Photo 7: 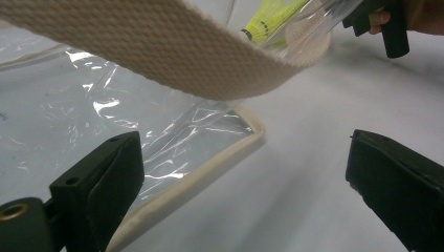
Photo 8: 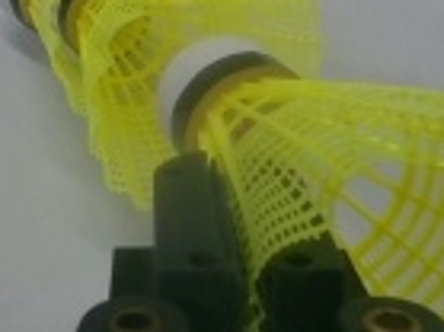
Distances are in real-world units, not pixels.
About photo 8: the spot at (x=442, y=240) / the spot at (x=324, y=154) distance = 0.050 meters
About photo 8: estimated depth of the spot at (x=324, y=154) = 0.099 meters
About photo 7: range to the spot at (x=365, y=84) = 0.263 meters
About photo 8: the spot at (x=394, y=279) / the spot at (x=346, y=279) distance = 0.069 meters
